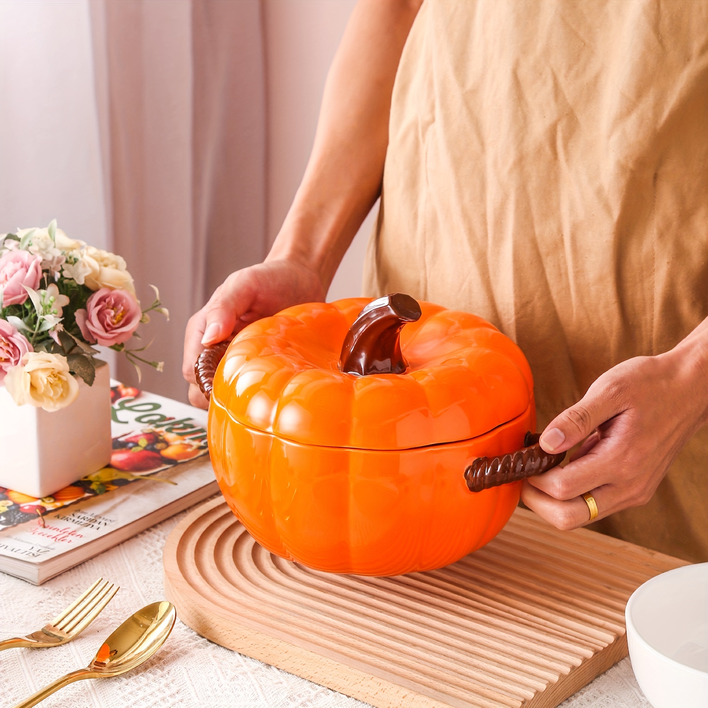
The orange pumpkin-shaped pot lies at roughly 718 mm from the camera.
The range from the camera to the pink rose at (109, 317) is 961 mm.
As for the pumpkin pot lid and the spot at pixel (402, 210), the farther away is the spot at pixel (402, 210).
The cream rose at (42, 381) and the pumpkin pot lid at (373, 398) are 313 mm apart.
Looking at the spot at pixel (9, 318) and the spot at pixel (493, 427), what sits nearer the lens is the spot at pixel (493, 427).
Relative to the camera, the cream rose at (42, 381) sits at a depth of 887 mm.
